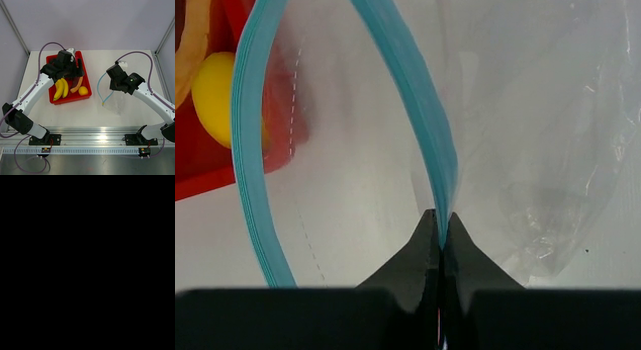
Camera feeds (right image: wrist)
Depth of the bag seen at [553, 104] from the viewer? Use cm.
32.7 centimetres
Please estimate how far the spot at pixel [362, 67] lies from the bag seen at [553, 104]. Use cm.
17.0 centimetres
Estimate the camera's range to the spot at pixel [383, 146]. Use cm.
36.4 centimetres
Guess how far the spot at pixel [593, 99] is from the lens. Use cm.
31.9 centimetres
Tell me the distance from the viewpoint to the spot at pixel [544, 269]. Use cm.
35.2 centimetres
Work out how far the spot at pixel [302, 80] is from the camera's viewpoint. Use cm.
37.0 centimetres
